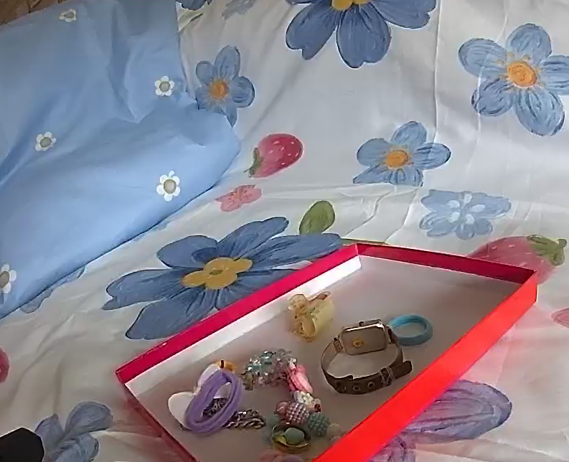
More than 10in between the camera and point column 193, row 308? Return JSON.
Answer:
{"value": true}
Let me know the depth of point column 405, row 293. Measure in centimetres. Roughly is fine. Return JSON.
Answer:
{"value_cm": 38}
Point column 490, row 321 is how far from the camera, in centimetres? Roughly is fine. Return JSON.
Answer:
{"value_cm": 26}
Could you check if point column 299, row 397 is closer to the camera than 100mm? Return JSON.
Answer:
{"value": false}
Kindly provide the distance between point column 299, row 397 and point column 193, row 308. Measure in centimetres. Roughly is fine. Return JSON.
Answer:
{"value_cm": 22}
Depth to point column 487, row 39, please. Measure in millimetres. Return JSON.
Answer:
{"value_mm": 540}
